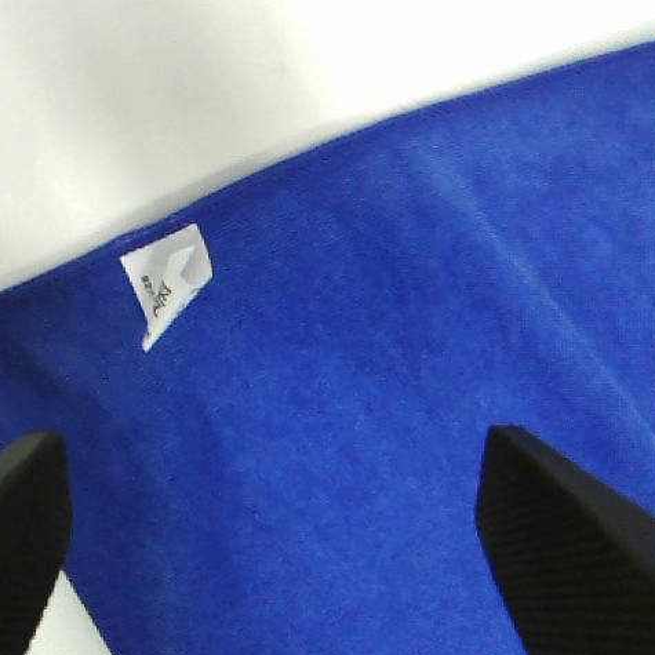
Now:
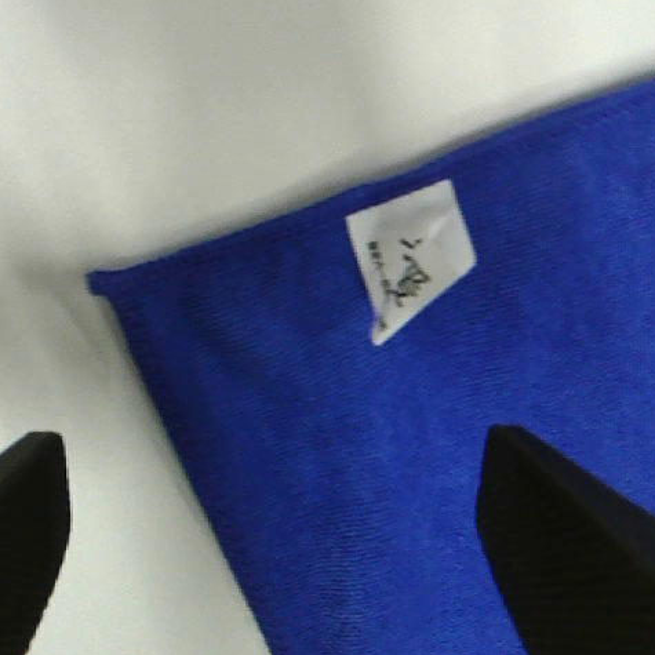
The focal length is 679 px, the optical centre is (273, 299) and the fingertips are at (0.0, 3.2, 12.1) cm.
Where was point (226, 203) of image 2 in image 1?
[24, 257]
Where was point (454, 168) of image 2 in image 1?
[197, 215]
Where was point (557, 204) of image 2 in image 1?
[281, 236]
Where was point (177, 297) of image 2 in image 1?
out of view
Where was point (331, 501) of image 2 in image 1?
[138, 494]
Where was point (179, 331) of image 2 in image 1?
out of view
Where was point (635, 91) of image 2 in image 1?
[322, 149]
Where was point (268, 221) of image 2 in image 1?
[57, 267]
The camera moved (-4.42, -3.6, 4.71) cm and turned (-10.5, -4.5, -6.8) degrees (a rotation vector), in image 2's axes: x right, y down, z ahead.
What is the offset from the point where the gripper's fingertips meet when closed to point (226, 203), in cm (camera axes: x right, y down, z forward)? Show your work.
In image 1: (24, 257)
Lens distortion: small
Corrected for the turn = (24, 257) rotated by (10.5, 4.5, 6.8) degrees = (90, 105)
Shift in x = 90 − 226 = -136 px
Pixels from centre = 90 − 273 = -183 px
Depth = (focal length × move right − pixels from centre × move ahead) ÷ shift = (679 × (-4.42) − (-183) × 4.71) ÷ (-136) = (-3001.18 − (-861.93)) ÷ (-136) = -2139.25 ÷ (-136) = 15.7 cm
Right of the camera = (x − centre x) × depth ÷ focal length = (226 − 273) × 15.7 ÷ 679 = -1.1 cm
Down from the camera = (y − centre y) × depth ÷ focal length = (203 − 299) × 15.7 ÷ 679 = -2.2 cm
Offset = (right, down, depth) − fingertips = (-1.1, -2.2, 15.7) − (0.0, 3.2, 12.1) = (-1.1, -5.4, 3.6) cm
If I closed now, would that point be between the fingertips? no
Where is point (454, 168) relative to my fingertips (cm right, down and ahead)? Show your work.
In image 1: (197, 215)
Lens distortion: small
Corrected for the turn = (197, 215) rotated by (10.5, 4.5, 6.8) degrees = (267, 80)
Shift in x = 267 − 454 = -187 px
Pixels from centre = 267 − 273 = -6 px
Depth = (focal length × move right − pixels from centre × move ahead) ÷ shift = (679 × (-4.42) − (-6) × 4.71) ÷ (-187) = (-3001.18 − (-28.26)) ÷ (-187) = -2972.92 ÷ (-187) = 15.9 cm
Right of the camera = (x − centre x) × depth ÷ focal length = (454 − 273) × 15.9 ÷ 679 = 4.2 cm
Down from the camera = (y − centre y) × depth ÷ focal length = (168 − 299) × 15.9 ÷ 679 = -3.1 cm
Offset = (right, down, depth) − fingertips = (4.2, -3.1, 15.9) − (0.0, 3.2, 12.1) = (4.2, -6.3, 3.8) cm
If I closed now, would that point be between the fingertips? no
